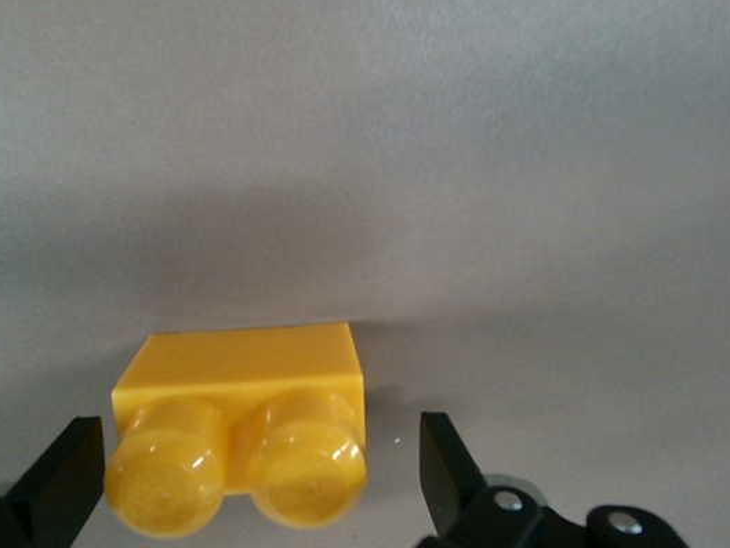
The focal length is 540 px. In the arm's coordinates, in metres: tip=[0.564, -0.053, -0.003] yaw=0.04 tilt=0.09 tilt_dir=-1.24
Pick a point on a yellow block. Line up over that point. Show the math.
Yellow block: pixel (244, 434)
Where the gripper would land: (264, 425)
Gap right in the image ≈ -0.003 m
Gap up in the image ≈ 0.015 m
Image right, in the arm's axes = (cos(yaw), sin(yaw)) = (cos(0.04), sin(0.04)) = (0.999, 0.040)
Image up, in the arm's axes = (-sin(yaw), cos(yaw)) = (-0.040, 0.999)
Move = gap right * image right + gap up * image up = -0.003 * (0.999, 0.040) + 0.015 * (-0.040, 0.999) = (-0.004, 0.015) m
Target = tip + move = (0.564, -0.053) + (-0.004, 0.015) = (0.560, -0.038) m
Distance to move = sqrt((-0.004)^2 + 0.015^2) = 0.016 m
Already lined up (within 0.02 m)? 0.016 < 0.02, so yes
